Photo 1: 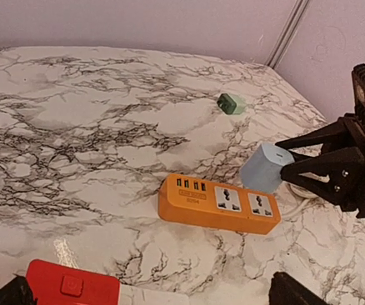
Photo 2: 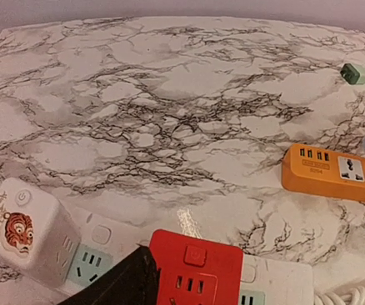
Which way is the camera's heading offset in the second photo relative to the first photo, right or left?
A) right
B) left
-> B
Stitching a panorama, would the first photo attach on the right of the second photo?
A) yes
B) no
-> A
